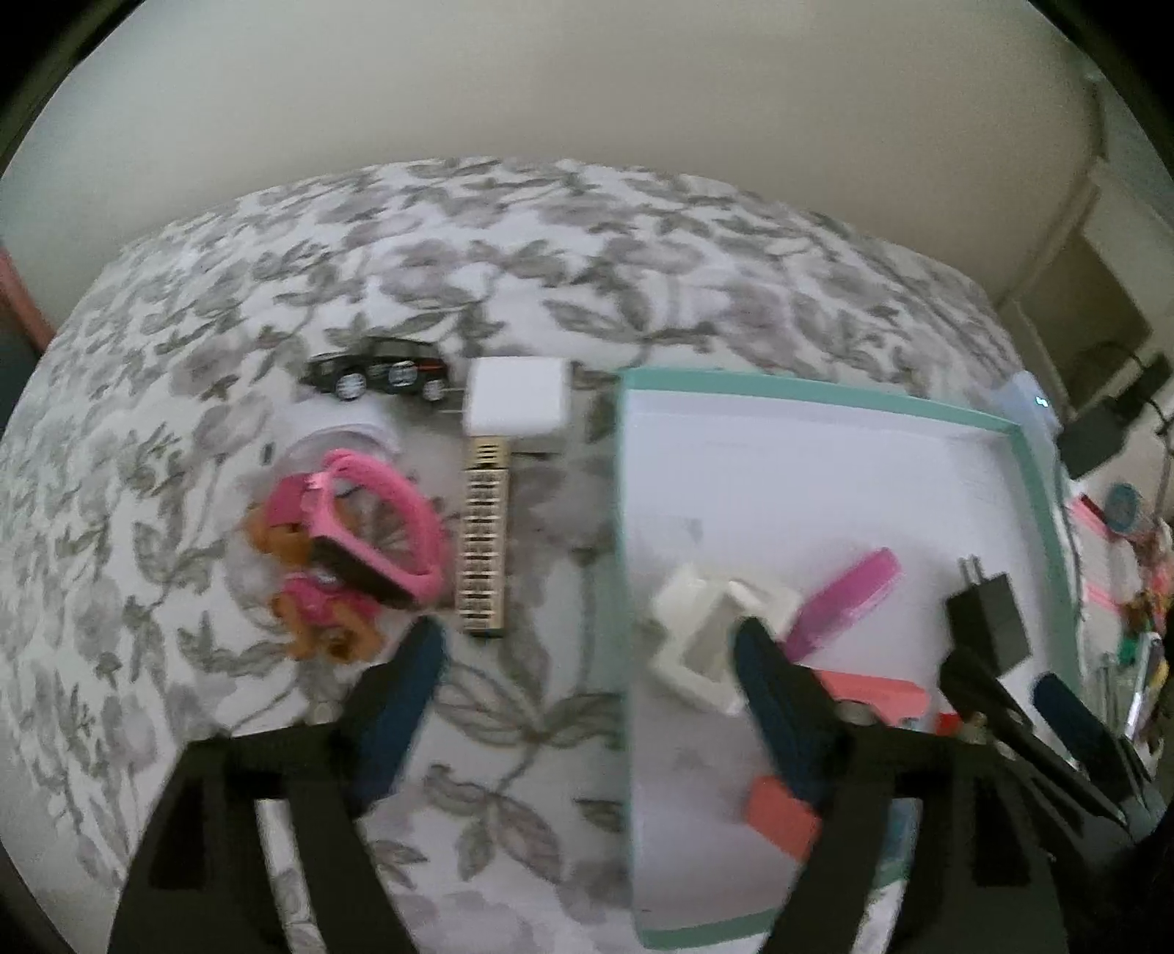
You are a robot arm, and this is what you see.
If objects were handed over in order from the top of the image to the bottom, which of the toy car or the gold strip would be handed over last?

the gold strip

Does a rightward nudge carry the toy car away from the centre or toward the centre of the image?

toward the centre

If the image were flipped top to bottom before planning, on which side, left or right, would the toy car appear?

left

